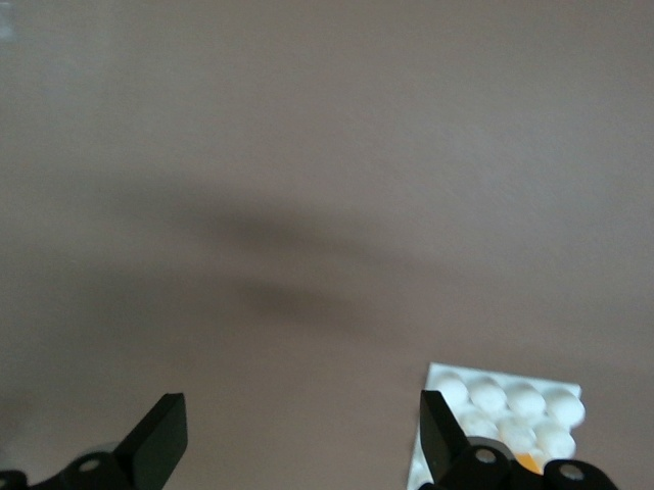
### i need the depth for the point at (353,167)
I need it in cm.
Looks like 32.3 cm.

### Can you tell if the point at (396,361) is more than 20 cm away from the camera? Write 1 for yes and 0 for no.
1

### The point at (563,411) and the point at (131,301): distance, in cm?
Somewhere around 38.7 cm.

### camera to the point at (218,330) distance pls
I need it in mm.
353 mm, roughly.

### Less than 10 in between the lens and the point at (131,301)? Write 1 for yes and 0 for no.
0

